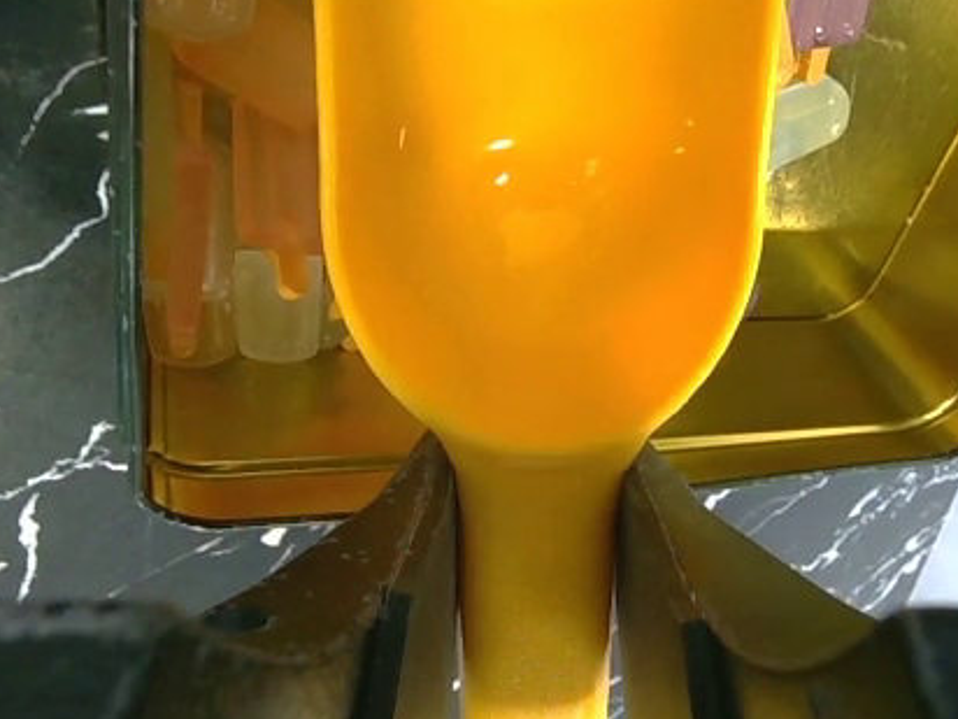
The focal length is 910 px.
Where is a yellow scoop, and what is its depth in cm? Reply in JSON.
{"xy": [547, 105], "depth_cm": 11.0}
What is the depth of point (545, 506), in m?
0.112
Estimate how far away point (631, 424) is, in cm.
11.0
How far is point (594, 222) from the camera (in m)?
0.111
